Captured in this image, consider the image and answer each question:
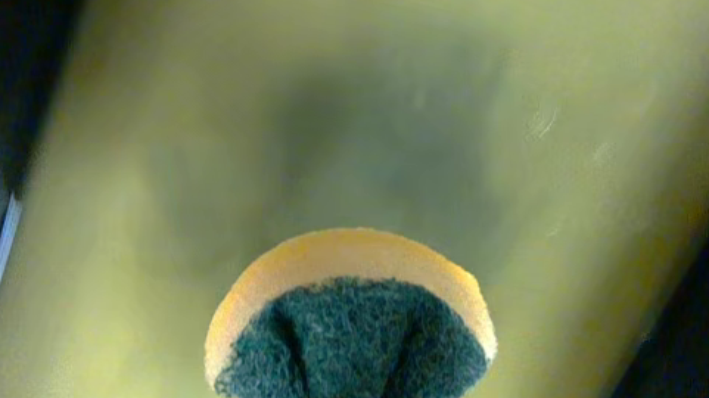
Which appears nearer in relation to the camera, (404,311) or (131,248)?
(404,311)

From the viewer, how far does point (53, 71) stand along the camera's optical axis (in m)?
0.118

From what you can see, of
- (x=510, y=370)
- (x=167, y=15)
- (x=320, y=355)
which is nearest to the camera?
(x=320, y=355)

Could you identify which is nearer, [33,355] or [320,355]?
[320,355]

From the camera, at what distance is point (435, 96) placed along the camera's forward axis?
0.413 feet

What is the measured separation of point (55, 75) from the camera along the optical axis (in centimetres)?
11.9

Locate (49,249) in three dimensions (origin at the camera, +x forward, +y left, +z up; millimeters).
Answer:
(127, 81, -14)

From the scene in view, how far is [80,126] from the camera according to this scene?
0.122 meters

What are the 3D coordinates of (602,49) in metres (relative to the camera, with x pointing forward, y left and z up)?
(0.126, -0.065, 0.039)

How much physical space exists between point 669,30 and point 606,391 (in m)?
0.104

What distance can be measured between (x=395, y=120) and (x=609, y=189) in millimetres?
63

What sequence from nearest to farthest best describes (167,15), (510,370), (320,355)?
1. (320,355)
2. (167,15)
3. (510,370)

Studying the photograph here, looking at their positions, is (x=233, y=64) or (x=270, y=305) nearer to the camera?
(x=270, y=305)

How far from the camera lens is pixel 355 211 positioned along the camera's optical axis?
0.130 metres

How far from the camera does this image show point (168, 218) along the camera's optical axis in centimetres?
12.7

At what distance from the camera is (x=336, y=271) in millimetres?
80

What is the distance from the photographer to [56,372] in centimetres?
13.2

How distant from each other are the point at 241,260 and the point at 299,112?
4.3 cm

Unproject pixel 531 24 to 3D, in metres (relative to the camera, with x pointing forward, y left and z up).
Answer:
(0.124, -0.045, 0.045)

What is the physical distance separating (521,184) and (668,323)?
5.8cm

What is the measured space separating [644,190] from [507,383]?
6.8cm

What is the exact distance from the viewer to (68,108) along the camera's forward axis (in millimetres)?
122

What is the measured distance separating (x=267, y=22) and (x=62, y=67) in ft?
0.170
